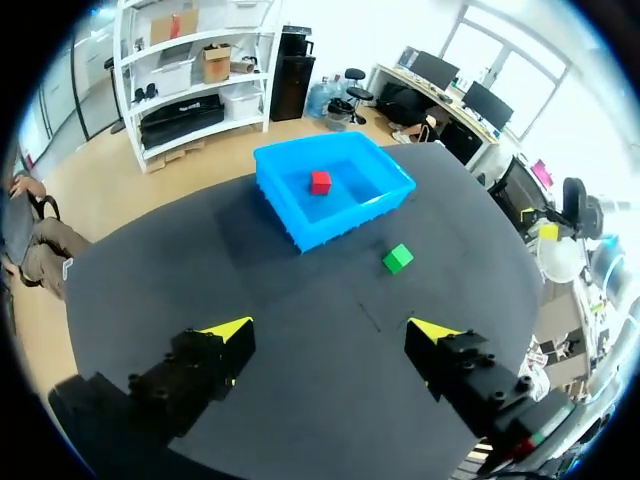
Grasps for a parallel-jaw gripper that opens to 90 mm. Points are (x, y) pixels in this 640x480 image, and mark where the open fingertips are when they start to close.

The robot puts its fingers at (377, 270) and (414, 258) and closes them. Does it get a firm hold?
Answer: Yes

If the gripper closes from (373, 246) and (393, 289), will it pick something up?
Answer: No

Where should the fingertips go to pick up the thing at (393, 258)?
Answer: [[383, 242], [407, 281]]

